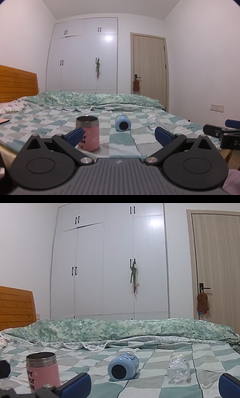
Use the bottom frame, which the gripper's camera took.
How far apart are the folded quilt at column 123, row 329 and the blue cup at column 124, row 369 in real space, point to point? ~0.73 m.
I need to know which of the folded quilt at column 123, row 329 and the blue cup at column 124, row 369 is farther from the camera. The folded quilt.
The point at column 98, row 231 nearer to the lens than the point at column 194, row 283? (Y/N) N.
